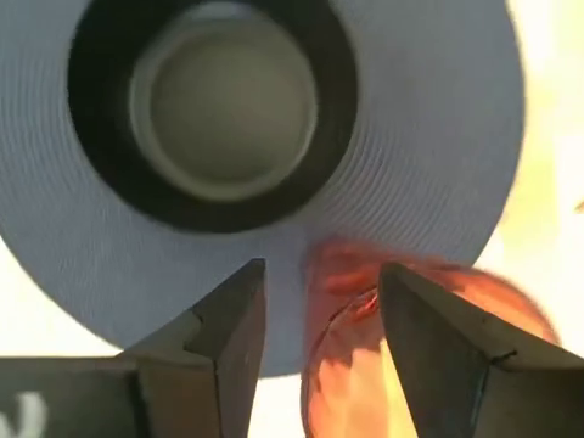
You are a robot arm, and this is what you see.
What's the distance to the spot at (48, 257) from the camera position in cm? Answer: 26.2 centimetres.
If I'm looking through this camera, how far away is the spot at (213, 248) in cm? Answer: The spot at (213, 248) sits about 26.5 centimetres away.
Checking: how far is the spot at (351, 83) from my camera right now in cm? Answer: Around 26.0 centimetres.
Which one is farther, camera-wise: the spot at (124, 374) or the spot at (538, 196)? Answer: Looks like the spot at (538, 196).
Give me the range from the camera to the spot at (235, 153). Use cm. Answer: About 26.4 centimetres.
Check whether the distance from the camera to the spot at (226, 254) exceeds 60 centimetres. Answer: Nope.
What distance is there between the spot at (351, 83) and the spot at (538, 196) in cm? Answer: Estimated: 15.4 centimetres.
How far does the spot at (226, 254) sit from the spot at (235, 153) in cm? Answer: I'd say 6.8 centimetres.
